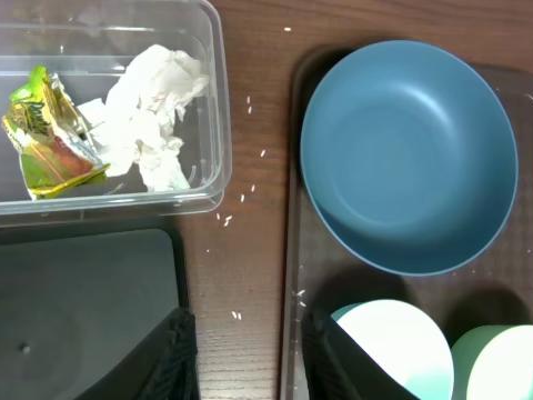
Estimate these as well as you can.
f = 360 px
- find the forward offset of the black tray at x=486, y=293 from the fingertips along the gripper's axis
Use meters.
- 0.207 m.
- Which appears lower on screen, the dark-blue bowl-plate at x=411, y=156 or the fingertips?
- The fingertips are lower in the frame.
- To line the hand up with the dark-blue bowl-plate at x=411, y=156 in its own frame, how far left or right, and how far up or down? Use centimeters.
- Shift 16.1 cm right and 4.3 cm down.
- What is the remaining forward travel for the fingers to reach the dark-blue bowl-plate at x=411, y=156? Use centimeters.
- That'd be 26.4 cm.
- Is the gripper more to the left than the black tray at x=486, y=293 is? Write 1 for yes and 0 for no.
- 1
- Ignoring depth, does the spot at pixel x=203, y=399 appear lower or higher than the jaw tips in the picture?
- The spot at pixel x=203, y=399 is lower in the picture.
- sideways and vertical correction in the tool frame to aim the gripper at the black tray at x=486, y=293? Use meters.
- Move the gripper 0.238 m right and 0.166 m down.
